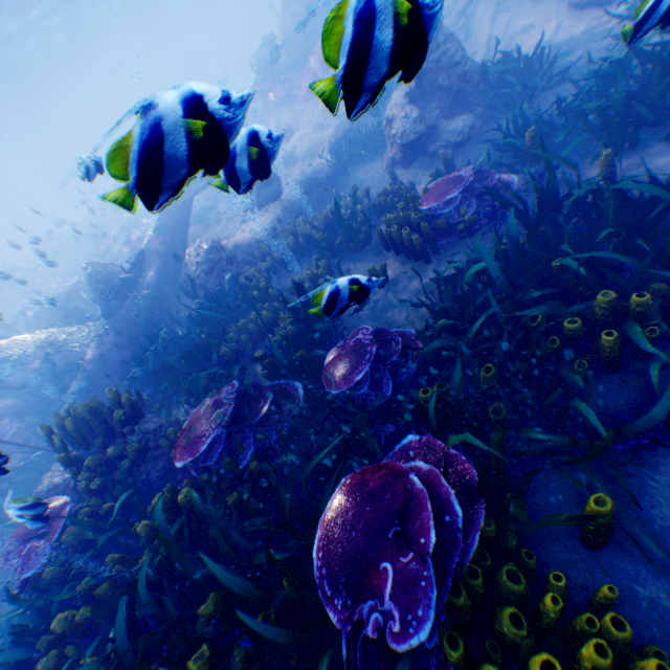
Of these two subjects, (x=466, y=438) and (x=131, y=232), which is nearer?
(x=466, y=438)

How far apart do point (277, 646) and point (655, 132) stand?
300 inches

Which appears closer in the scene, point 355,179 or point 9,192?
point 355,179

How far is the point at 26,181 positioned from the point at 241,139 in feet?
351

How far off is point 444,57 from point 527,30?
3.67 m

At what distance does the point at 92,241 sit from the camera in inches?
1240

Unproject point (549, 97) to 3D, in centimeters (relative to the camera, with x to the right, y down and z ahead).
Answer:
(456, -505, 713)

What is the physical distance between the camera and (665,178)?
435 cm

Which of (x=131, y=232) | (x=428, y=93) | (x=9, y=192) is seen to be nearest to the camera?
(x=428, y=93)

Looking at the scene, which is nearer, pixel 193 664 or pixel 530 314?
pixel 193 664

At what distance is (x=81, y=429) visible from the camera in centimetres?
527

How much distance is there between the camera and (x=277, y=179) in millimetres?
10773

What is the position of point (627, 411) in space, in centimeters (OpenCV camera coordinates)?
(266, 70, 305)

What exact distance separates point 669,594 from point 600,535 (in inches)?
22.2

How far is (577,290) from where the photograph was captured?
11.1ft

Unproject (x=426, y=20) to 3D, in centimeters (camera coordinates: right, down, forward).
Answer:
(43, -148, 158)

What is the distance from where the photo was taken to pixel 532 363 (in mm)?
3611

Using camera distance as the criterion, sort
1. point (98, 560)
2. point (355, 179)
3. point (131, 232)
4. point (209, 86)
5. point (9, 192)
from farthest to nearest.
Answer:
point (9, 192), point (131, 232), point (355, 179), point (98, 560), point (209, 86)

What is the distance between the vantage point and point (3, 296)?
24609mm

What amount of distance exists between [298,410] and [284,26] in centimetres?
2264

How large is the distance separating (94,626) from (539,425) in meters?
4.76

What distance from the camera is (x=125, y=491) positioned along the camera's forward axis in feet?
13.6

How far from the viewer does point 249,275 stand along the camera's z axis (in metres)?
8.49
